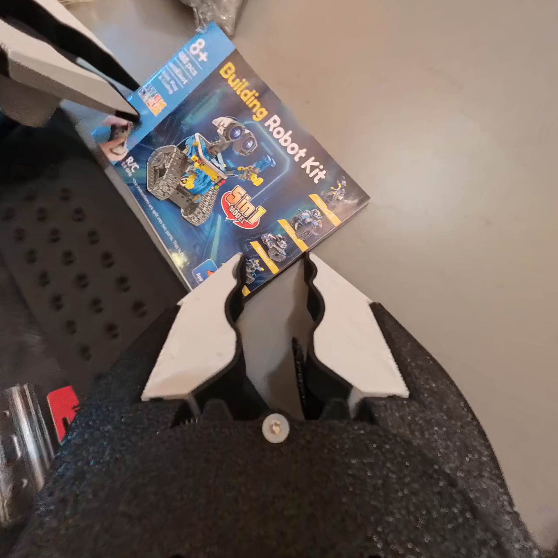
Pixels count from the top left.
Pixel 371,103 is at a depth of 15.5 centimeters.
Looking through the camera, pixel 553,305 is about 12.8 centimeters away.
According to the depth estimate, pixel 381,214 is 14.9 centimeters from the camera.
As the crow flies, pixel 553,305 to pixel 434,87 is 14.7 centimeters.
